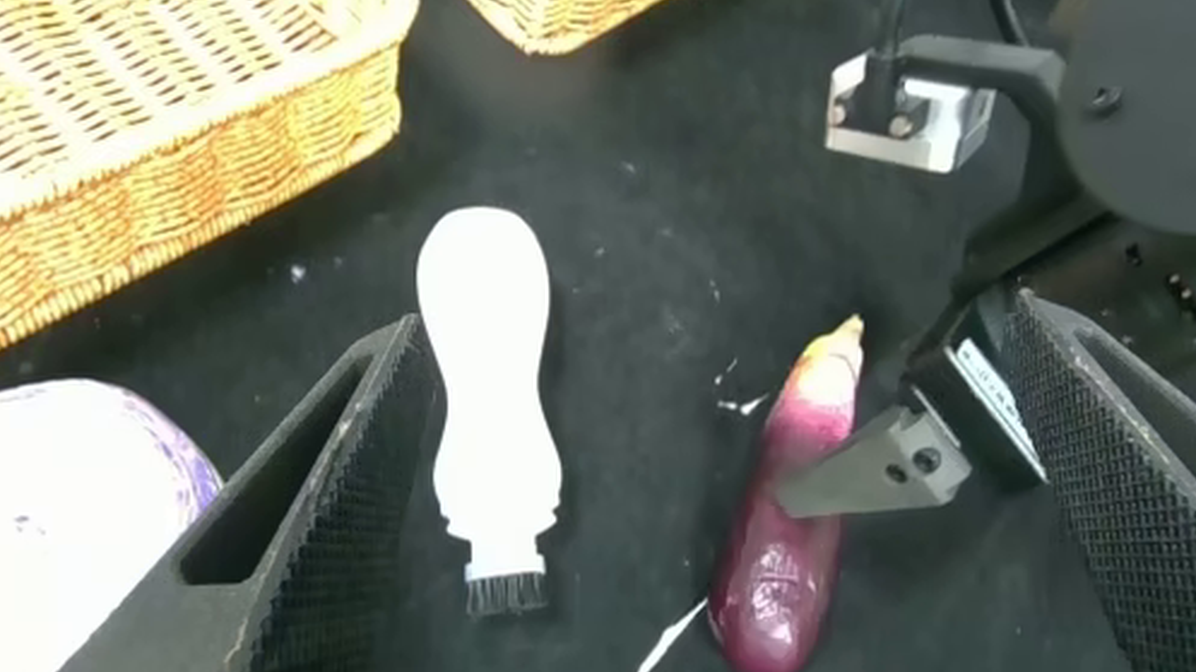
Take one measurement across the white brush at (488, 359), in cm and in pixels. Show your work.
Actual size ≈ 14.9 cm
Edges: (476, 207), (510, 610)
Apparent size = √((510 − 476)² + (610 − 207)²) = 404 px
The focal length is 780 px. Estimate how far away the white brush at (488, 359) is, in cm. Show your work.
Distance from the camera = focal length × actual size / apparent size = 780 × 14.9 / 404 = 28.8 cm
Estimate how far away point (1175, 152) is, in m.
0.15
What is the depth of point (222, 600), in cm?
7.2
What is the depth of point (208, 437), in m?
0.26
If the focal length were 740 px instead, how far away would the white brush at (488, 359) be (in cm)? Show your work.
Distance from the camera = focal length × actual size / apparent size = 740 × 14.9 / 404 = 27.3 cm
